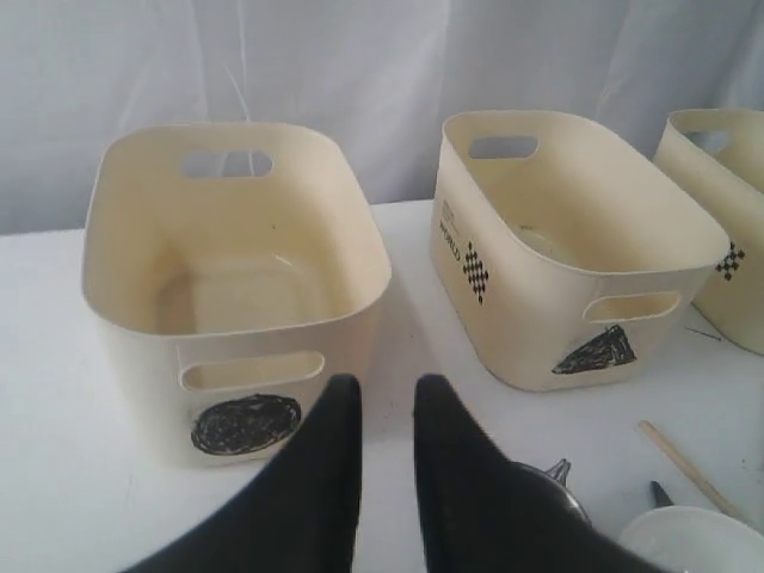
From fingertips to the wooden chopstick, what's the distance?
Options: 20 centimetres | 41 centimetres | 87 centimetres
41 centimetres
